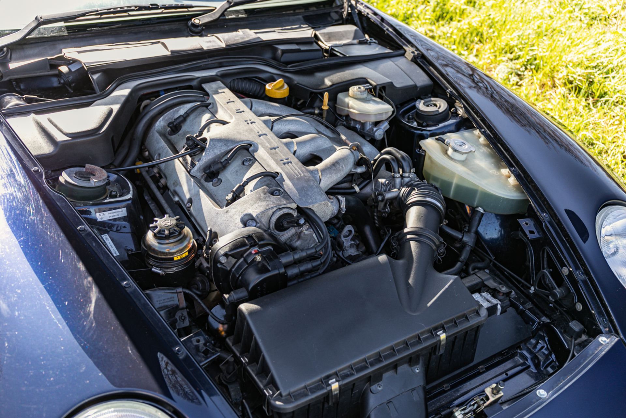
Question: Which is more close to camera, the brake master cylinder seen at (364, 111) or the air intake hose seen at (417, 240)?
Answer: The air intake hose is closer.

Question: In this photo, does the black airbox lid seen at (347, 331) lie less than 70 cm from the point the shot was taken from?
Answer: no

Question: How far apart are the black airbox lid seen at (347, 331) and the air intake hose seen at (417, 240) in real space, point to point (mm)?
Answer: My estimate is 284 mm.

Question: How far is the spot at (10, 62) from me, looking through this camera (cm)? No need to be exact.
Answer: About 190 cm from the camera.

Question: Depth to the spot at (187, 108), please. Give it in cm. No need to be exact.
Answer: Roughly 190 cm from the viewpoint.

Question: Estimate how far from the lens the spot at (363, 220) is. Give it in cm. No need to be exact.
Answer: 176 cm.

